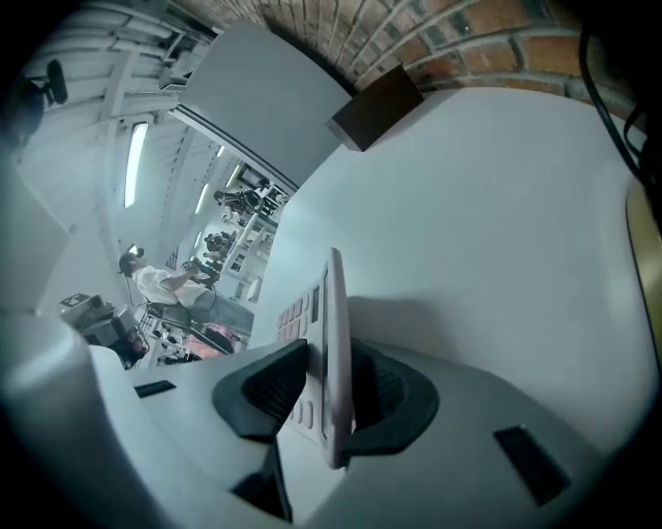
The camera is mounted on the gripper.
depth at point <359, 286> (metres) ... 0.14
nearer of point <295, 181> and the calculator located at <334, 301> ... calculator located at <334, 301>
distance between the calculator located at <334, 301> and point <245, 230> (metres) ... 1.92
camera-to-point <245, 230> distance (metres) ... 1.69
